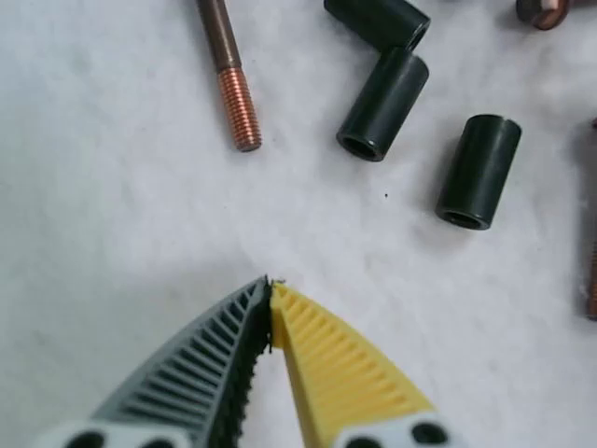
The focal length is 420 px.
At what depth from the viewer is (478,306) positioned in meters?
0.141

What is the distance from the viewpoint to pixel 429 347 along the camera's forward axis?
13.9 cm

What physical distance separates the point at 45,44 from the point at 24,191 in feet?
0.186

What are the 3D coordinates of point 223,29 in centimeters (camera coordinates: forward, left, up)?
(14.9, 2.7, 6.9)

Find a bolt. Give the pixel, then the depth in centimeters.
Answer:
[234,84], 14.7 centimeters

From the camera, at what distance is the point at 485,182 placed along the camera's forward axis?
0.136 metres

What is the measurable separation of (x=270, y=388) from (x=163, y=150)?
0.090 meters

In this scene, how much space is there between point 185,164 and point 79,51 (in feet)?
0.197

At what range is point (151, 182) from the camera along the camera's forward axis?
0.149 metres

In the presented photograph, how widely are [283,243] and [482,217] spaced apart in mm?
66

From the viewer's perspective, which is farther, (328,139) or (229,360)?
(328,139)

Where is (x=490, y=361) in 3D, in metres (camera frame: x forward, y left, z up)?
(0.139, -0.062, -0.045)

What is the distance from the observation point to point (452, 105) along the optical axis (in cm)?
15.2

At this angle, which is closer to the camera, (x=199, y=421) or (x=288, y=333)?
(x=199, y=421)

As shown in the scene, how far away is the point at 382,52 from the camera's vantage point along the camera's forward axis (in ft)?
0.488

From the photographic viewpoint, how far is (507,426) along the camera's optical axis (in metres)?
0.135

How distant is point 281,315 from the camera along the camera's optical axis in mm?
115

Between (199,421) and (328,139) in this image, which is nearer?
(199,421)
